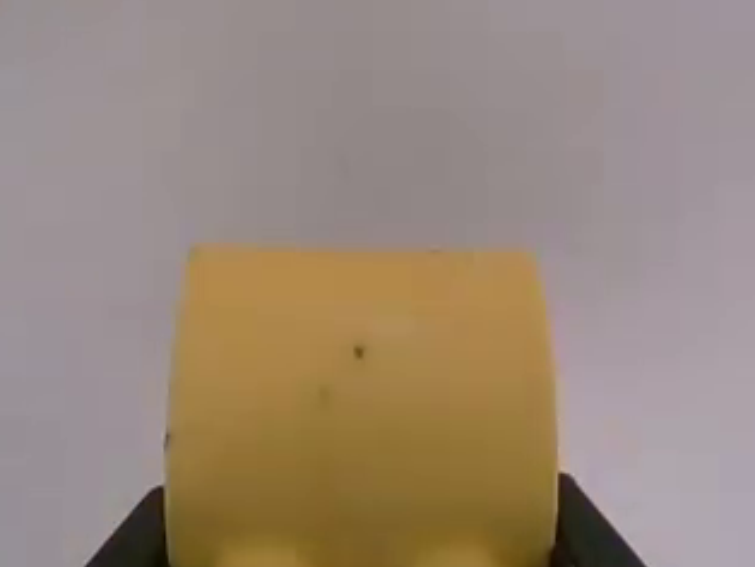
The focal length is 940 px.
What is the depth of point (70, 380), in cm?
18.6
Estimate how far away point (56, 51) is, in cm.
17.8
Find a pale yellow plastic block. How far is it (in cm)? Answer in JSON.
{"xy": [364, 455], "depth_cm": 7.8}
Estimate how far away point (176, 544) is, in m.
0.079
